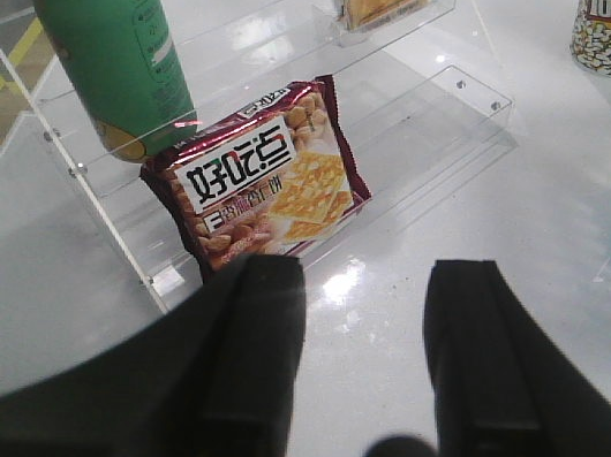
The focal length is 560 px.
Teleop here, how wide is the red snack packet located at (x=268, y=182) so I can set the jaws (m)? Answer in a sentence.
My estimate is 0.136 m.

